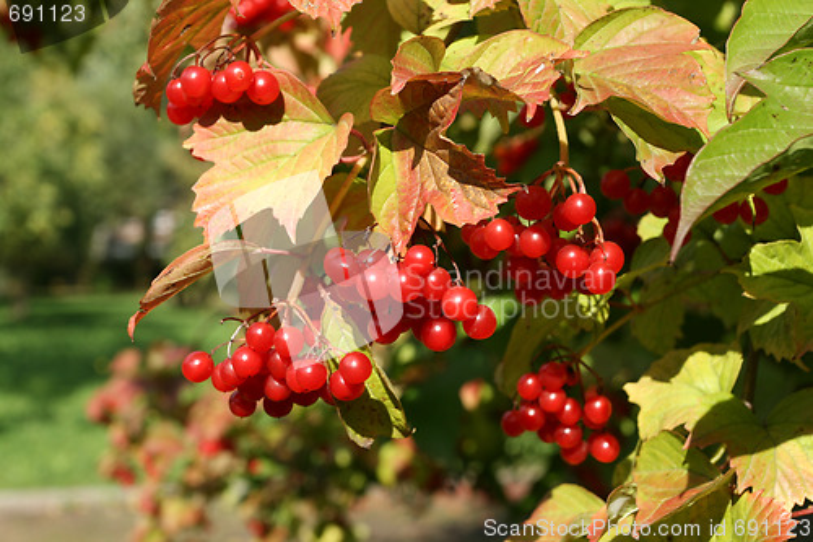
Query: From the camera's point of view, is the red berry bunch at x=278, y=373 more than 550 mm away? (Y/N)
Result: N.
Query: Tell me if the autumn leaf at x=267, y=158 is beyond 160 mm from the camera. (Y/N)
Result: Y.
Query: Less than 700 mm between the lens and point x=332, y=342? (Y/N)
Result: Y.
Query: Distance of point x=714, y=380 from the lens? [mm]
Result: 426
